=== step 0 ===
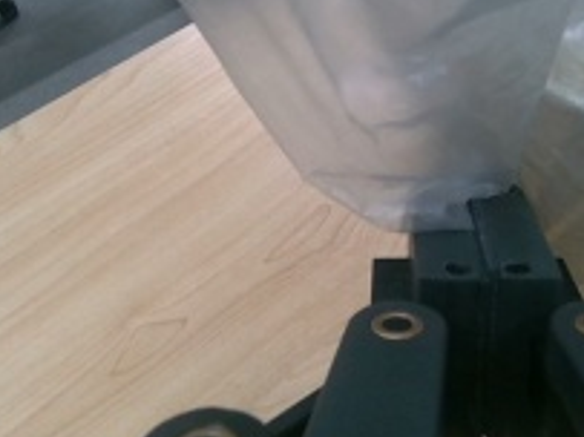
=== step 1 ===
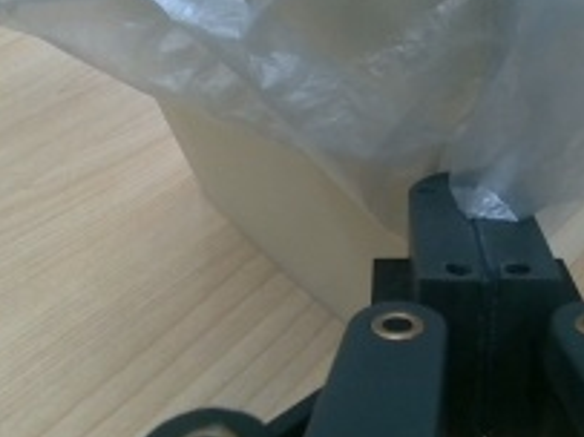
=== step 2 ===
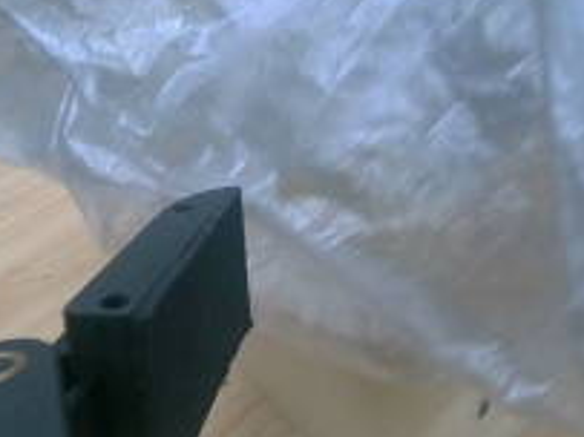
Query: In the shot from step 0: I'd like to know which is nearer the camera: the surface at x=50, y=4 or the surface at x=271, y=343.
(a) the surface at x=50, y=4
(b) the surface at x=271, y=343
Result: b
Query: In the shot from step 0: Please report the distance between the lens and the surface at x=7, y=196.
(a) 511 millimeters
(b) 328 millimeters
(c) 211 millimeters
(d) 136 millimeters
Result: b
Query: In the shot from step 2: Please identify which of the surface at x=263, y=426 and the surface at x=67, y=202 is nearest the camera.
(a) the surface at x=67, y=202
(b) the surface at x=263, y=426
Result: b
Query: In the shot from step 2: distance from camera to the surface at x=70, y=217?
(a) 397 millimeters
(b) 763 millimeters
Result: a
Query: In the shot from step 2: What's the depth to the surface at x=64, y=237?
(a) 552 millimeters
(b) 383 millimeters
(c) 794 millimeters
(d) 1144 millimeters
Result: b
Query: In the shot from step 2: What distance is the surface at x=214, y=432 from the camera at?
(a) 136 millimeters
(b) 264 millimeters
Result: b
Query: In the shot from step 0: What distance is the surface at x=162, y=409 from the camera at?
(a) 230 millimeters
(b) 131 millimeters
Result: a
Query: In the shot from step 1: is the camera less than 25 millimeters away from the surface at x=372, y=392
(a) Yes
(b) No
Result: b
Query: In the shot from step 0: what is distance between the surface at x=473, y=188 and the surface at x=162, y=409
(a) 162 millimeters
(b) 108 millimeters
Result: a
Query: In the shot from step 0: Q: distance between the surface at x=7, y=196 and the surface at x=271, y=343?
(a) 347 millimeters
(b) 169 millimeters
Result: b
